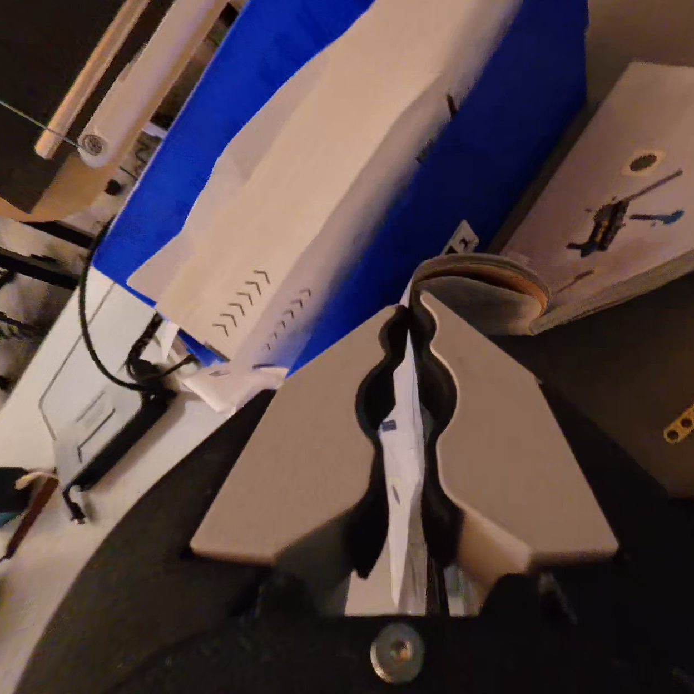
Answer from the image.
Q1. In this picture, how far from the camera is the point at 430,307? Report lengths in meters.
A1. 0.119 m

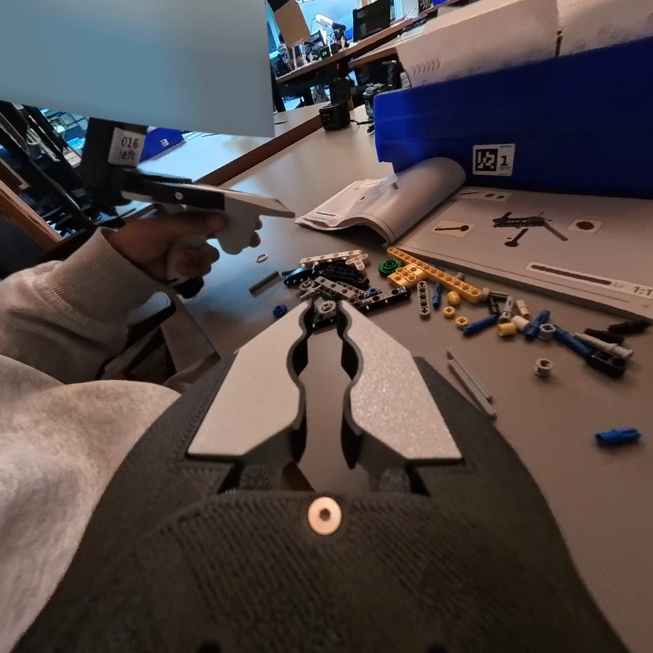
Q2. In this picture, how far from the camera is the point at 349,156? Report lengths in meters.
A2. 0.534 m

